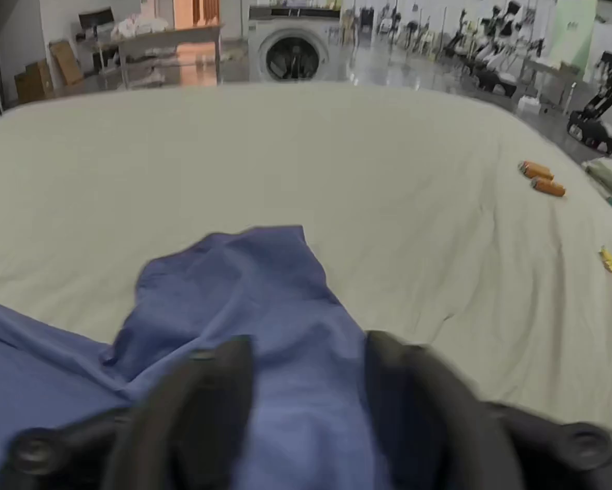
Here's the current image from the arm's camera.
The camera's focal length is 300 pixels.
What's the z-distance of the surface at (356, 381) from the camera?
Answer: Around 19.9 cm
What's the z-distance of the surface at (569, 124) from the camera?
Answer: Around 255.4 cm
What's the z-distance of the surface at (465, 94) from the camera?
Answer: Around 327.9 cm
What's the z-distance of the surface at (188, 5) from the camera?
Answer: Around 487.3 cm
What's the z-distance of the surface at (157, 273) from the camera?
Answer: Around 26.2 cm
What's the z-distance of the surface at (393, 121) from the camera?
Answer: Around 58.0 cm
